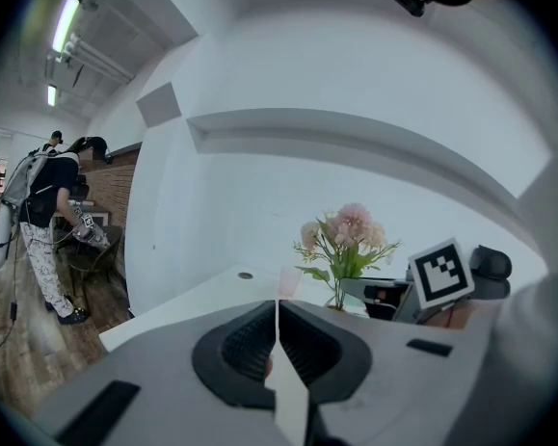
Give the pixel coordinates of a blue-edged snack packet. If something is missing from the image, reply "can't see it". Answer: can't see it
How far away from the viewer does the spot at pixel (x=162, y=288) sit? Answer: Roughly 68.1 cm from the viewpoint.
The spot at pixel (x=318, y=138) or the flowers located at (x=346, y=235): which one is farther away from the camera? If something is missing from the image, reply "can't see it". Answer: Looks like the spot at pixel (x=318, y=138).
